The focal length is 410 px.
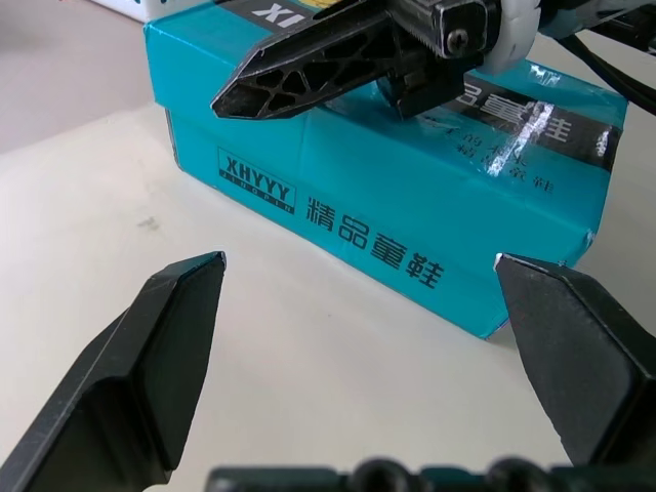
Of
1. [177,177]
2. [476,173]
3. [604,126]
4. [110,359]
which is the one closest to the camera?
[110,359]

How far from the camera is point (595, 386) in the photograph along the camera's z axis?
0.066 meters

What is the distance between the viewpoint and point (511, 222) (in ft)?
0.494

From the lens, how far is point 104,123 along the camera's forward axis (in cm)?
26.8

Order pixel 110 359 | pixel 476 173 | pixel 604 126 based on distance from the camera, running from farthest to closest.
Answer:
pixel 604 126, pixel 476 173, pixel 110 359

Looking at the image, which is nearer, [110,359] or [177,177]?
[110,359]

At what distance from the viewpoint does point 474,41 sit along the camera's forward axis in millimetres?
125

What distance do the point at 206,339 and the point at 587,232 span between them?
13.0cm

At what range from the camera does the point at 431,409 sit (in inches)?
6.88

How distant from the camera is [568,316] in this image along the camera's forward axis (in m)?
0.073

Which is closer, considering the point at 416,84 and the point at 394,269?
the point at 416,84

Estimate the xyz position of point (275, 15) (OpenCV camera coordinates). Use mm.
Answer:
(-27, -120, 207)

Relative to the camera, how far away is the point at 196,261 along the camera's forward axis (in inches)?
3.59

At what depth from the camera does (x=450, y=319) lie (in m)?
0.202

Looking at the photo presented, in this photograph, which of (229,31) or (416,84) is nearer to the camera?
(416,84)

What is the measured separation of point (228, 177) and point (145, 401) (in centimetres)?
17.6

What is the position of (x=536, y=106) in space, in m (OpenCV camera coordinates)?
(0.099, -0.068, 0.190)

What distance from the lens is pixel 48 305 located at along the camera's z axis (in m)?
0.183

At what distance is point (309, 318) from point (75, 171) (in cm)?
16.7

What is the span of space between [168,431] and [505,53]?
0.147 metres

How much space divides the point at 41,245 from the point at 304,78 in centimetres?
16.1

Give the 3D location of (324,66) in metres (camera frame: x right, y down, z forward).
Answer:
(-0.001, -0.064, 0.142)

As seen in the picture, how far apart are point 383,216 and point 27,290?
169 millimetres
